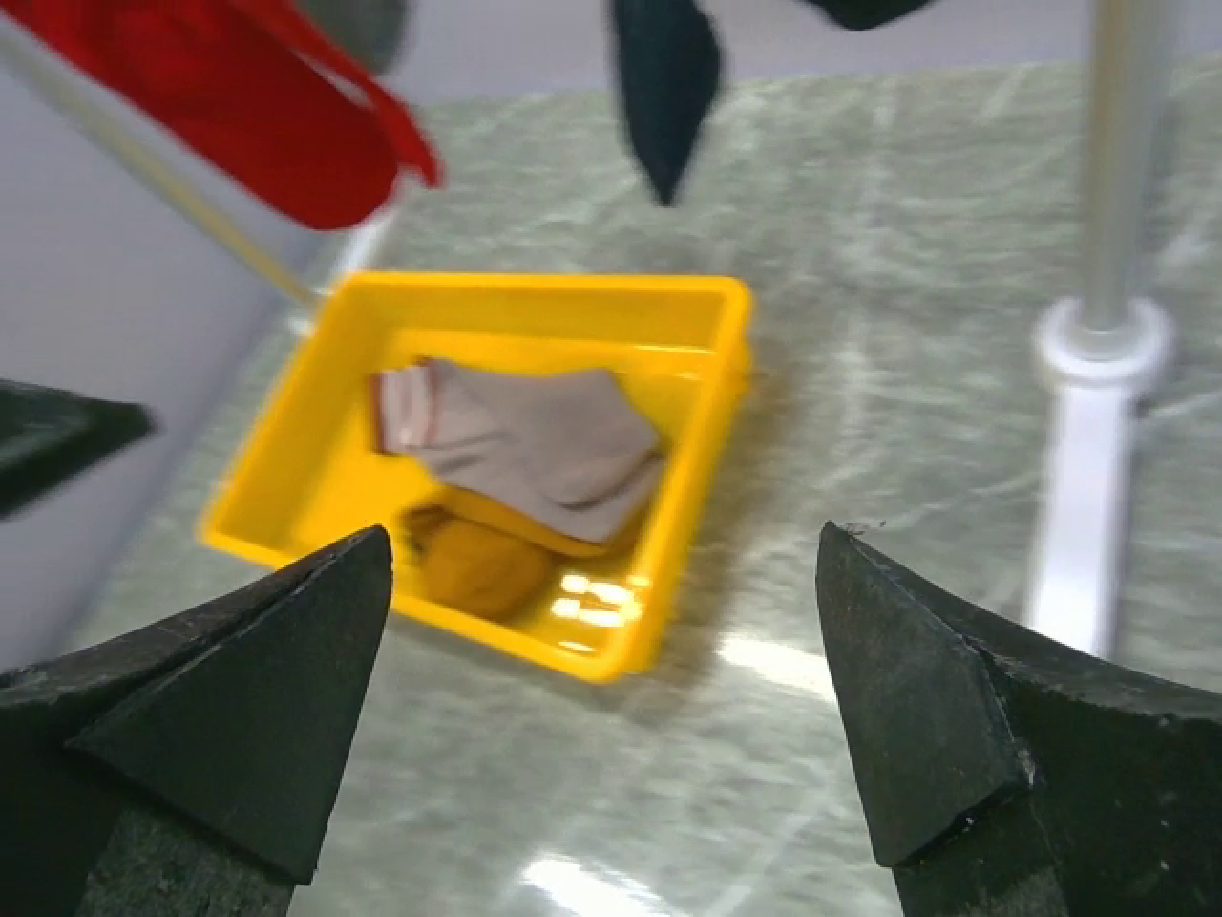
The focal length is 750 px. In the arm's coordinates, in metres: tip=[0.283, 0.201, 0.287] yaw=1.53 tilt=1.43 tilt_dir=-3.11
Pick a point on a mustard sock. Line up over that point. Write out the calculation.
Mustard sock: at (474, 558)
Spot straight below the gripper: (867, 756)
Gap right in the image: about -0.218 m
Gap up in the image: about 0.127 m
Image right, in the arm's axes = (cos(yaw), sin(yaw)) = (cos(1.53), sin(1.53)) = (0.041, 0.999)
Image up, in the arm's axes = (-sin(yaw), cos(yaw)) = (-0.999, 0.041)
Move = gap right * image right + gap up * image up = -0.218 * (0.041, 0.999) + 0.127 * (-0.999, 0.041) = (-0.136, -0.213) m
Goal = tip + move = (0.283, 0.201) + (-0.136, -0.213) = (0.147, -0.012) m
Distance to move = sqrt((-0.136)^2 + (-0.213)^2) = 0.253 m
Already lined up (within 0.02 m)? 0.253 >= 0.02, so no
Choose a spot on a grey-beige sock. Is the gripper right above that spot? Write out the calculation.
Grey-beige sock: at (526, 444)
Spot straight below the gripper: (867, 756)
Gap right in the image: about -0.190 m
Gap up in the image: about 0.207 m
Image right, in the arm's axes = (cos(yaw), sin(yaw)) = (cos(1.53), sin(1.53)) = (0.041, 0.999)
Image up, in the arm's axes = (-sin(yaw), cos(yaw)) = (-0.999, 0.041)
Move = gap right * image right + gap up * image up = -0.190 * (0.041, 0.999) + 0.207 * (-0.999, 0.041) = (-0.215, -0.181) m
Goal = tip + move = (0.283, 0.201) + (-0.215, -0.181) = (0.068, 0.020) m
Distance to move = sqrt((-0.215)^2 + (-0.181)^2) = 0.281 m
Lined up (within 0.02 m)? 0.281 >= 0.02, so no
